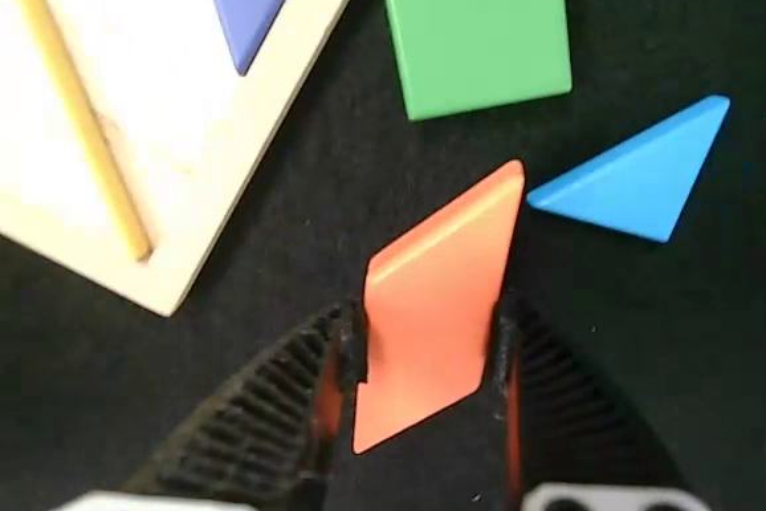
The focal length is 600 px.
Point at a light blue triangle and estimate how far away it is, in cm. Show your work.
Location: (636, 182)
Edges: (623, 142), (671, 232)
Size in pixels = √((671 - 623)² + (232 - 142)²) = 102 px
Physical size ≈ 2.4 cm
Depth = focal length · physical size / size in pixels = 600 · 2.4 / 102 = 14.1 cm
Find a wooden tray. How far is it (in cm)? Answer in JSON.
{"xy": [200, 227], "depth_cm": 13.9}
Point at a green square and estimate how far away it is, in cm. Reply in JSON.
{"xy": [477, 15], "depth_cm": 12.1}
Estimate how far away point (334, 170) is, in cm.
14.2
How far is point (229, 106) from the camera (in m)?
0.132
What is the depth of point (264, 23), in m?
0.123
